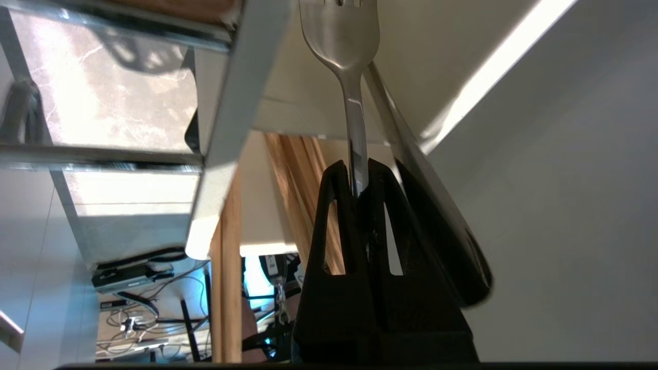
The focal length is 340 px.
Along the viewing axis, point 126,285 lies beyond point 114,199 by 41.6 cm.
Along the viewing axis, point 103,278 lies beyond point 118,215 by 26.5 cm.
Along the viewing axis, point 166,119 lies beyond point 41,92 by 14.6 cm.
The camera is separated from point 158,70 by 68.9 cm.
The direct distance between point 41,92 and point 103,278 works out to 91.5 cm.
